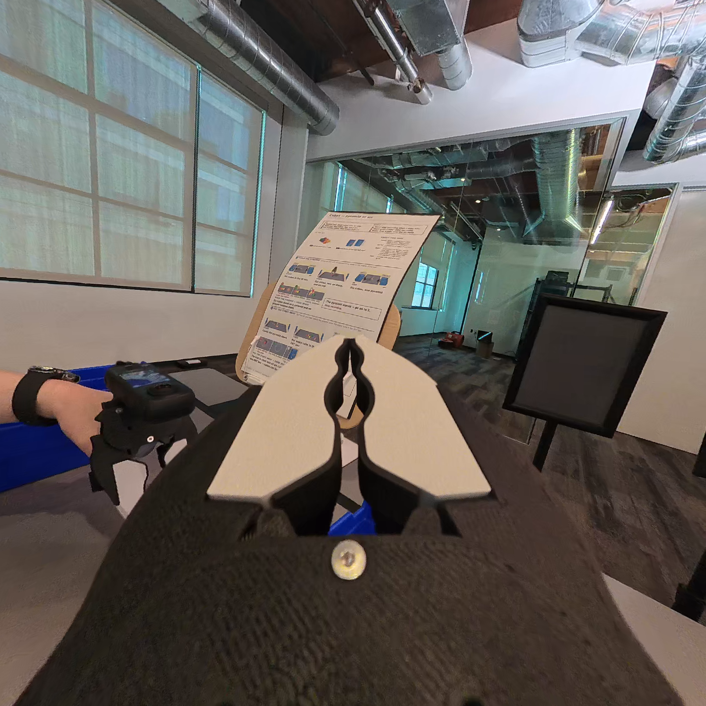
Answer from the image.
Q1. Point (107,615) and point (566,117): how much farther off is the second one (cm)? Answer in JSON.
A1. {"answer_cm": 202.8}

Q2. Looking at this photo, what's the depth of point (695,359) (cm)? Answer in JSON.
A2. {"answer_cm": 276.3}

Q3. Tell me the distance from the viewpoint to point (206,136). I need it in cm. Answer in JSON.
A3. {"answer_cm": 290.7}

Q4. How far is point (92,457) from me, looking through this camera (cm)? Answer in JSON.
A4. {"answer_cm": 28.2}

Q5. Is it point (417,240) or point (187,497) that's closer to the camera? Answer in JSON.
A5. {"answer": "point (187,497)"}

